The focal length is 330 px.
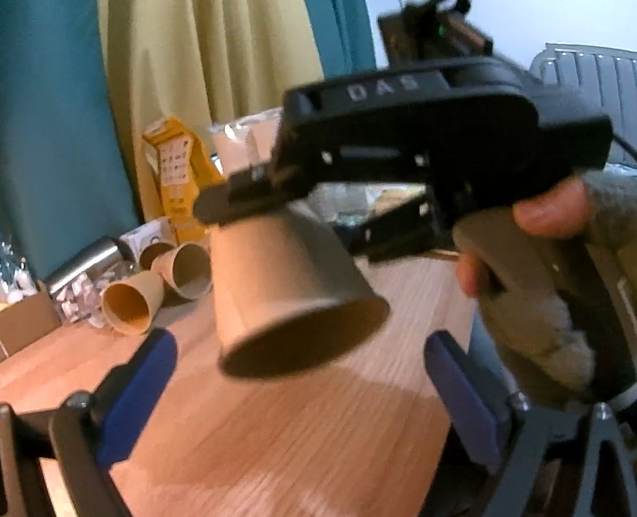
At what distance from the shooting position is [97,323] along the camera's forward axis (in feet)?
1.178

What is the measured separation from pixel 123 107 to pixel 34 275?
36.2 cm

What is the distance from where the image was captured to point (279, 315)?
9.9 centimetres

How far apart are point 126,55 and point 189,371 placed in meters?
0.587

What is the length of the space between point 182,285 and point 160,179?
0.283m

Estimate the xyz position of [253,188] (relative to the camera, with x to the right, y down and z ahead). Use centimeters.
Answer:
(-2.5, -2.7, 12.1)

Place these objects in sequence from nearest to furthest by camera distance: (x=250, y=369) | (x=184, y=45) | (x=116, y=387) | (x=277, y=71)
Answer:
1. (x=116, y=387)
2. (x=250, y=369)
3. (x=184, y=45)
4. (x=277, y=71)

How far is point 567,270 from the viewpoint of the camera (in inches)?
3.57

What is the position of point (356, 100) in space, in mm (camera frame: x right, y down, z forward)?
(11, -45, 83)

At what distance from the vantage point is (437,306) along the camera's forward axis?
30.5cm

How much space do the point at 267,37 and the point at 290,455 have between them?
1.009 metres

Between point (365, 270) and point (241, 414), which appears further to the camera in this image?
point (365, 270)

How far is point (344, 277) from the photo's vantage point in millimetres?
113

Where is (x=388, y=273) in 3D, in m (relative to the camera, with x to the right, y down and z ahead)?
(0.086, 0.018, 0.390)

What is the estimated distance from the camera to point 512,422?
6.6cm

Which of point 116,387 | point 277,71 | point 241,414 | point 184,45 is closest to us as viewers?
point 116,387

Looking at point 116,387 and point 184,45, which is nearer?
point 116,387

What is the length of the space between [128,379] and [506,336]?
13.1cm

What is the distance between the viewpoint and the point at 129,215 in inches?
21.94

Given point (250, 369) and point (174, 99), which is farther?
point (174, 99)

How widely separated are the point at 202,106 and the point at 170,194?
249 mm

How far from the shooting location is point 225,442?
0.190 meters

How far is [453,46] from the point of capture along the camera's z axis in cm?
10.7
